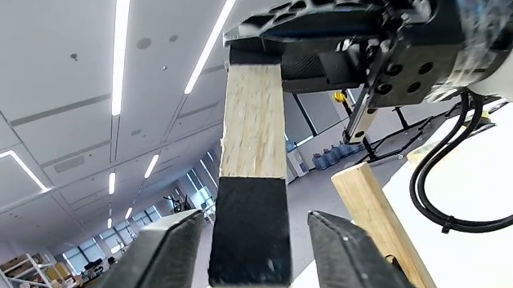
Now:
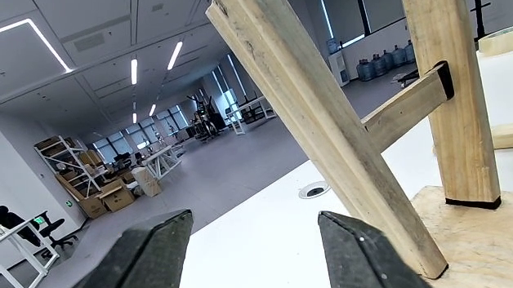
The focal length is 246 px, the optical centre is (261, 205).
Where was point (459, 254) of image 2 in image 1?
out of view
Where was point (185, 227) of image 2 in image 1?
on the gripper
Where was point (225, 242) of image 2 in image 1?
out of view
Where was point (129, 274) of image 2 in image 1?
on the gripper
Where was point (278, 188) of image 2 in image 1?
out of view
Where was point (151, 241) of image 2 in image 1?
on the gripper
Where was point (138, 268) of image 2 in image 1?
on the gripper
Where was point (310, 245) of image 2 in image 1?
out of view
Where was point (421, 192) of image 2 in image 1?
out of view
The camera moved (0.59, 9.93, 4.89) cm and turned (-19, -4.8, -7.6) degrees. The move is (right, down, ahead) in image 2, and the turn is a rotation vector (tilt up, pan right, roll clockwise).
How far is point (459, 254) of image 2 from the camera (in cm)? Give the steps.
Same point in image 1: out of view, so can't triangulate
Depth by eye: about 18.3 cm
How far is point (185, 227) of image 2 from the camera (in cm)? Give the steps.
Same point in image 1: it moves with the camera, so can't triangulate
Depth by eye: about 9.4 cm
